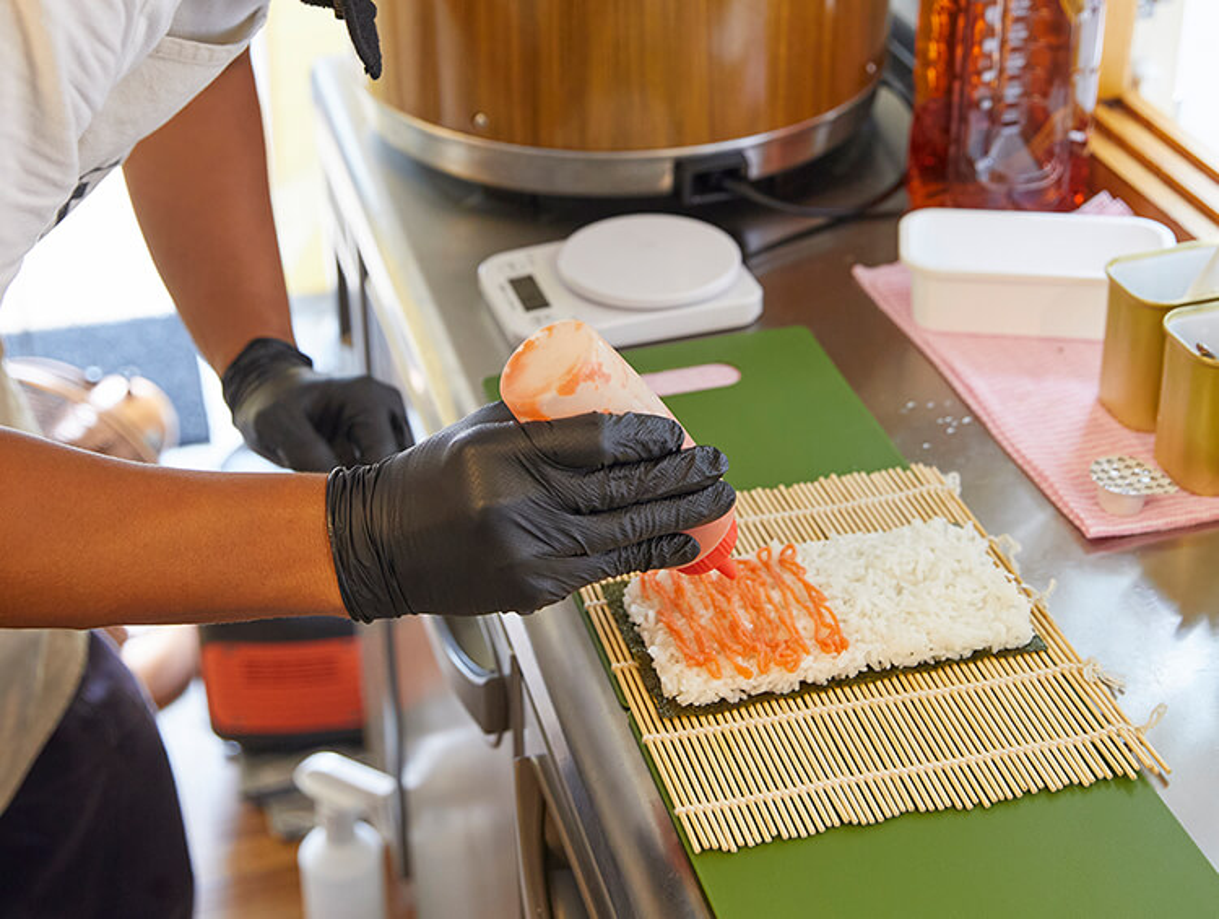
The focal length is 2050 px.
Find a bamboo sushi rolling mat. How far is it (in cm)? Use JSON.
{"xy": [878, 714], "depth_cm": 100.9}
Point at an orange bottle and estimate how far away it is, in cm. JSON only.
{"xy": [597, 387], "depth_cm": 96.8}
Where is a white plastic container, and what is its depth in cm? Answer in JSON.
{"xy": [1018, 267], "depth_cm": 126.3}
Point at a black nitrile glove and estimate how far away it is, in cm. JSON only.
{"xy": [519, 513], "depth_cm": 95.2}
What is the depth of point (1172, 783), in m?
0.984
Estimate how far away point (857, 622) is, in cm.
102.8
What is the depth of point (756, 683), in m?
1.009
